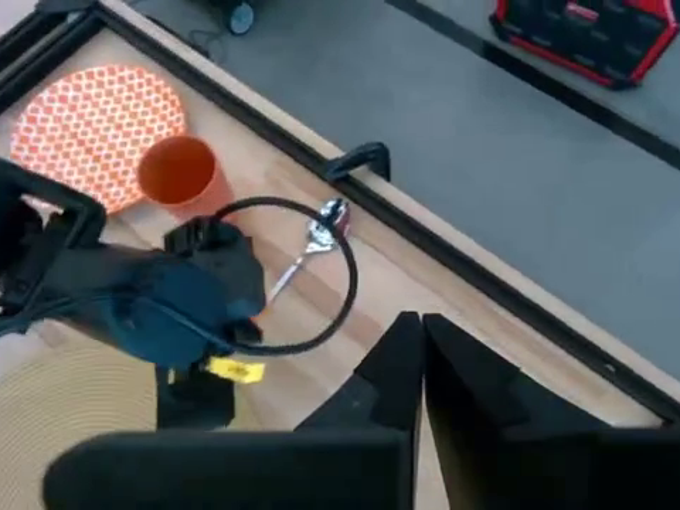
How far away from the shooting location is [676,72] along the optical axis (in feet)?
4.901

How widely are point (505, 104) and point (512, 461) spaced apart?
5.431 feet

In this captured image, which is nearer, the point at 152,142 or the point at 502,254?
the point at 152,142

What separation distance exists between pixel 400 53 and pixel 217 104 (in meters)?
1.207

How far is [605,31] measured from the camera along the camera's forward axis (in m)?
1.314

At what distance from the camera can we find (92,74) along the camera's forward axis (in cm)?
61.9

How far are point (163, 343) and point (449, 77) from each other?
5.076ft

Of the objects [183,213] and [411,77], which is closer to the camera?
[183,213]

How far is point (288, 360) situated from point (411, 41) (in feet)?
4.828

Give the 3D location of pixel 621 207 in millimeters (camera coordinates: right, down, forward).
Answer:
(879, -149, 1369)

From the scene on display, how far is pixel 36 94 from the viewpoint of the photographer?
64.3 cm

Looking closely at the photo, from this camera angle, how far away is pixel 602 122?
147.0 centimetres

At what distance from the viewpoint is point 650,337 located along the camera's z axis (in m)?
1.237

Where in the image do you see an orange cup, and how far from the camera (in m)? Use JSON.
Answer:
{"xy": [177, 169], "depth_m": 0.499}

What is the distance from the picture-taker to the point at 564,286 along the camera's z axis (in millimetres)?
1309

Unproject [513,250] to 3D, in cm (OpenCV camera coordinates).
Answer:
(52.5, -1.5, 136.0)

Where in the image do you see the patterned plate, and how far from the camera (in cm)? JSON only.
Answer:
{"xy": [92, 115], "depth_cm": 60.9}

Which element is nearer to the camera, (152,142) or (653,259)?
(152,142)

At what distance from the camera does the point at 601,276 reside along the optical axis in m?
1.308
